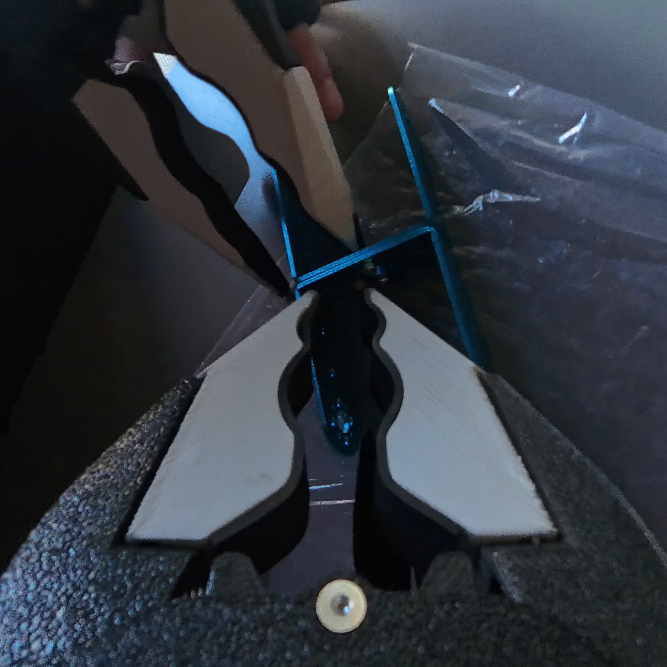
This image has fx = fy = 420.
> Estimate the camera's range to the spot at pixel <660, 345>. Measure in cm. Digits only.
12.3
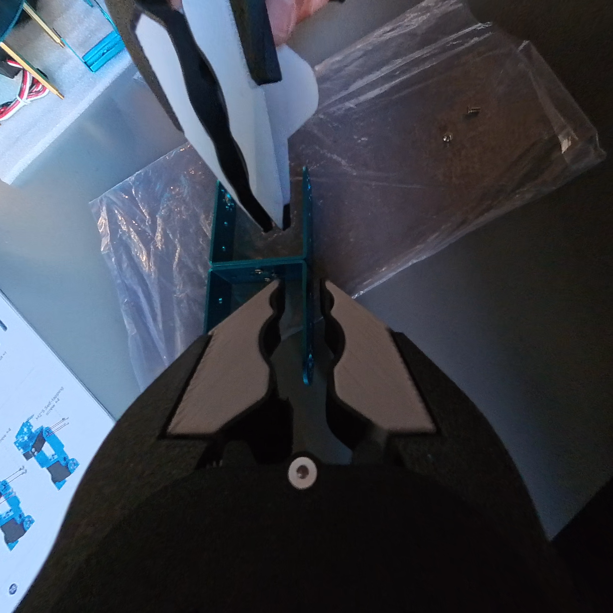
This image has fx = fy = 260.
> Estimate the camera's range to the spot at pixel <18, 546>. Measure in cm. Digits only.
15.3
